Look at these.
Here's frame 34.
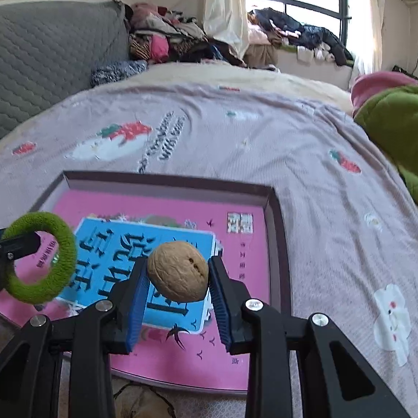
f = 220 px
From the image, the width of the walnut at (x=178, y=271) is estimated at 3 cm.
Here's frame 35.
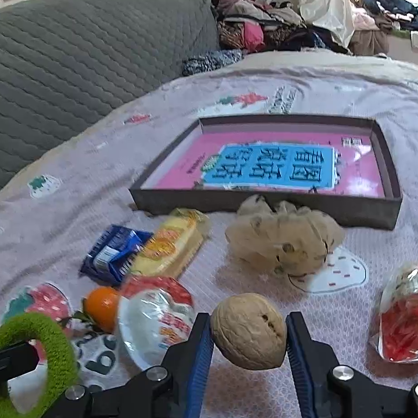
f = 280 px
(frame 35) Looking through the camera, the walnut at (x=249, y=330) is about 10 cm away.
